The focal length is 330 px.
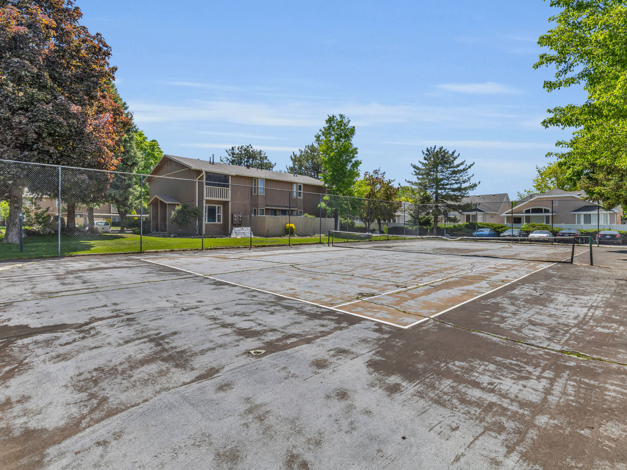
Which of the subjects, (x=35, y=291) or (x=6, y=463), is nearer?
(x=6, y=463)

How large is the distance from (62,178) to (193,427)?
17.4 meters

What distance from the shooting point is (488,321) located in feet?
16.2

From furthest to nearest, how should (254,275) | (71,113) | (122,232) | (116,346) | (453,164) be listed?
1. (453,164)
2. (122,232)
3. (71,113)
4. (254,275)
5. (116,346)

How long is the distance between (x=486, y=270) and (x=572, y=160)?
23.7 ft

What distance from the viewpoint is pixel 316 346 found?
3763 mm

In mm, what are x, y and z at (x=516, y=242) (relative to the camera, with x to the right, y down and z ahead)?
(15622, 554, 26126)

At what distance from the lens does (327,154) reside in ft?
111

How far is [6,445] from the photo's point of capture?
1.98m

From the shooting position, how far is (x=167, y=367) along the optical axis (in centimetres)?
314

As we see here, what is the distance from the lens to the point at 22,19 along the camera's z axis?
545 inches

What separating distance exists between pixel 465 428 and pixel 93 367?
3.28 m

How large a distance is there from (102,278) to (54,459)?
6.85 m

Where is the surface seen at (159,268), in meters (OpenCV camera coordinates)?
(-4.56, 0.98, 9.56)

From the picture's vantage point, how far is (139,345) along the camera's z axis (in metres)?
3.69

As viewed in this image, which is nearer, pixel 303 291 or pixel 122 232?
pixel 303 291

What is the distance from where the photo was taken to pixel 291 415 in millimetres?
2405

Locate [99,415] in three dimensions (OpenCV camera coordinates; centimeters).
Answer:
(-155, 131, 232)

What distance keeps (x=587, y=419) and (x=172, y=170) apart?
1212 inches

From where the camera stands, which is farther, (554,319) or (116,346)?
(554,319)

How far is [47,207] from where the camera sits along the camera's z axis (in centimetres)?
1621

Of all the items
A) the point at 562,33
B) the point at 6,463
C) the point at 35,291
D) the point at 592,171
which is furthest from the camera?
the point at 592,171

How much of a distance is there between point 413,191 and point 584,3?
3235 centimetres
